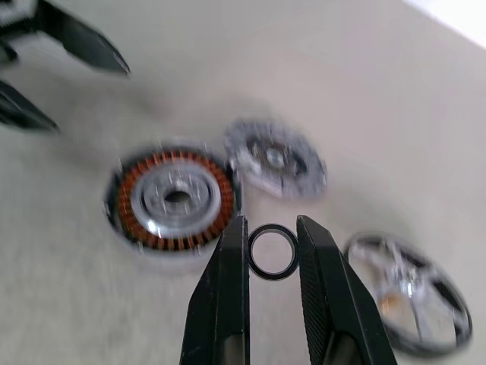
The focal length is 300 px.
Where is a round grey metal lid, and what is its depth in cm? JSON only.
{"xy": [274, 156], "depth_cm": 23.4}
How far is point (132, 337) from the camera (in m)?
0.15
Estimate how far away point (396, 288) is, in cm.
18.2
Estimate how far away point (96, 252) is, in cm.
17.8
